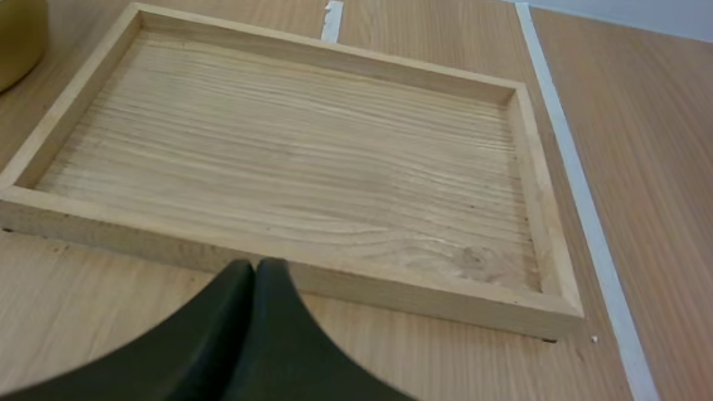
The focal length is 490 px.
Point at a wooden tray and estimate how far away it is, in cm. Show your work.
Pixel: (207, 143)
Endpoints: (49, 112), (559, 216)
Size in the image = √((559 − 49)² + (216 − 112)²) = 520 px
Actual size ≈ 26.2 cm
Distance = focal length × actual size ÷ size in the image = 490 × 26.2 ÷ 520 = 24.7 cm
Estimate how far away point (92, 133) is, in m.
0.258
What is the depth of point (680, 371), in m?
0.224
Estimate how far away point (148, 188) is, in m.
0.240
